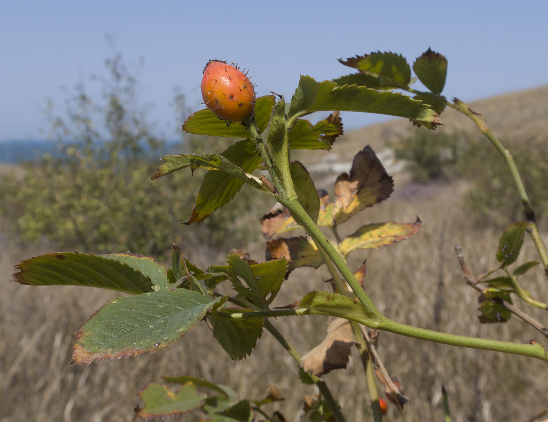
Q: What's the real length of the leaf with hole at (139, 324), longest dimension? No need to be exact.
A: approximately 3cm
Q: Ignore everything else; how wide is the small red fruit at (227, 91)? No need to be exact.
A: approximately 1cm
Q: Please estimate the real-world length of the yellowing leaf at (379, 236), taking its longest visible dimension. No need to be exact.
A: approximately 3cm
Q: How long is the serrated leaf at (356, 101)? No need to be exact.
A: approximately 3cm
Q: between the small red fruit at (227, 91) and the yellowing leaf at (379, 236) which is further from camera
A: the yellowing leaf
